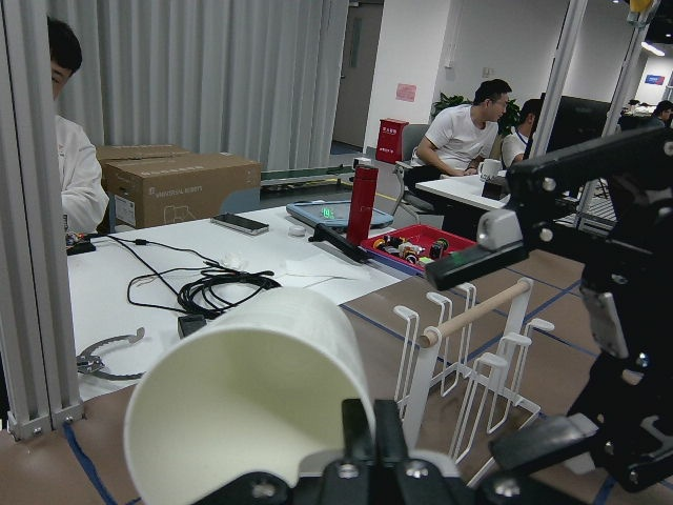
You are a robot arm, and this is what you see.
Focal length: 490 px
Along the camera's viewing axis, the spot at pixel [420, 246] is 1335 millimeters out.
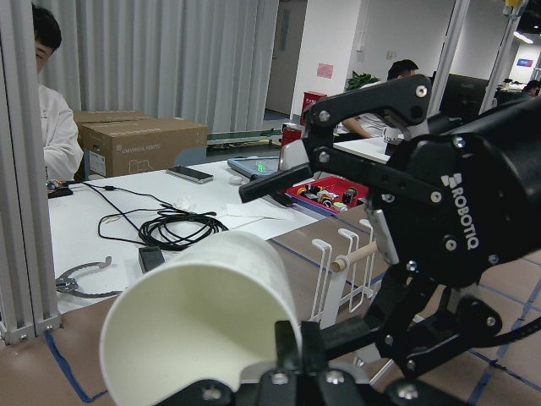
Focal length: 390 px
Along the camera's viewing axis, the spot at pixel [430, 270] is 198 millimeters out.
